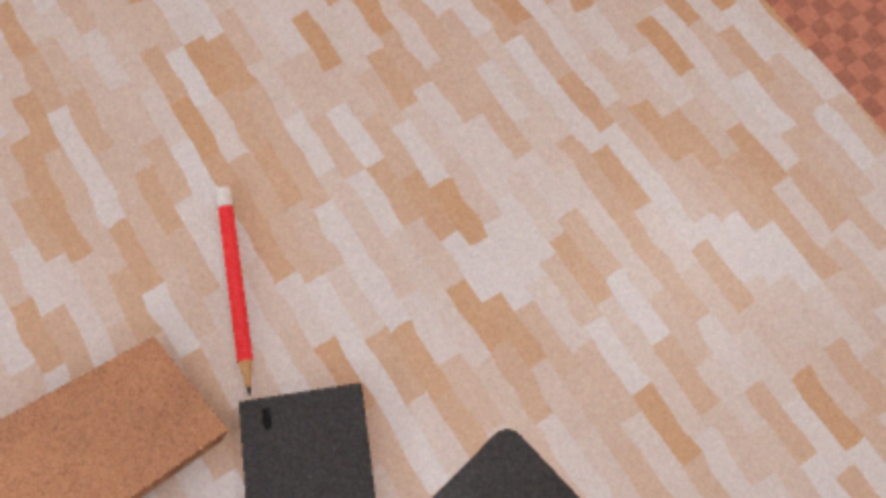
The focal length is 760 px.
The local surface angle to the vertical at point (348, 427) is 90 degrees.
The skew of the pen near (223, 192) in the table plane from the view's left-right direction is 78 degrees.
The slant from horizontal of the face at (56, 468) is 34 degrees.
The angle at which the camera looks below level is 74 degrees.
